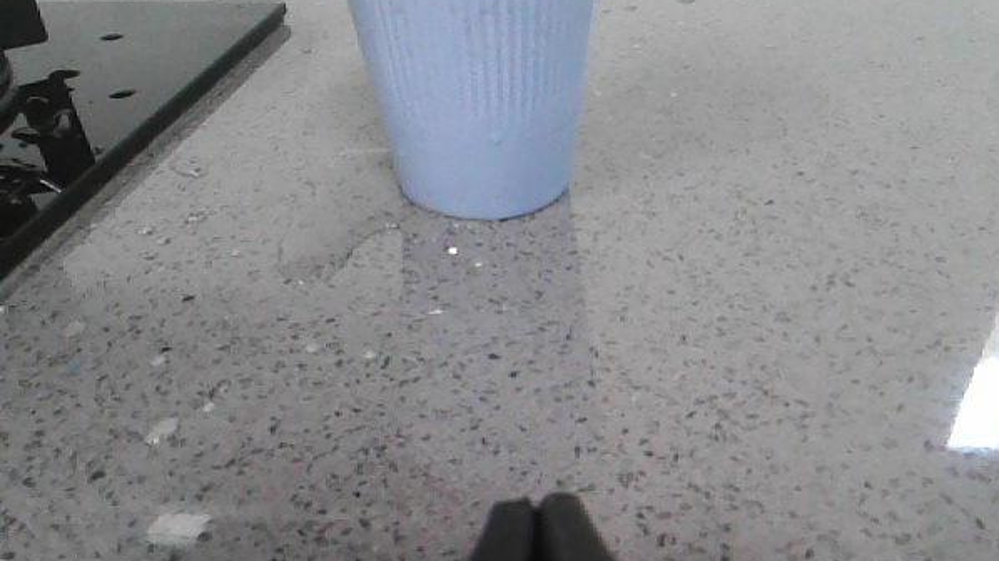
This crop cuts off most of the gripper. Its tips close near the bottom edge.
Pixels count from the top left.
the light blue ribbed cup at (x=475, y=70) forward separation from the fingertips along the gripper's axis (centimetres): 13.2
